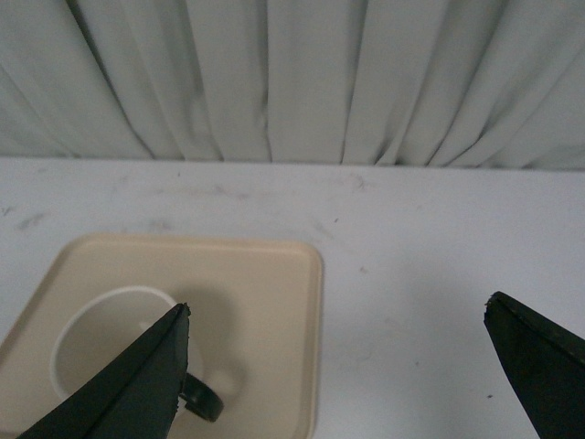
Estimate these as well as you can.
Please report the distance between the lens and the handle seen at <203, 401>. -> 0.260 m
What's the 3D distance the plate seen at <265, 294> to pixel <411, 156>? -> 0.280 m
The plate seen at <265, 294> — depth? -> 0.393 m
Verify: pixel <411, 156> has smaller depth from the camera than pixel <120, 386>. Reply YES or NO. -> NO
Determine whether pixel <204, 408> is positioned at a distance of less than 0.4 m from the camera. Reply YES or NO. -> YES
Estimate the distance from the camera to pixel <172, 227>. -> 0.467 m
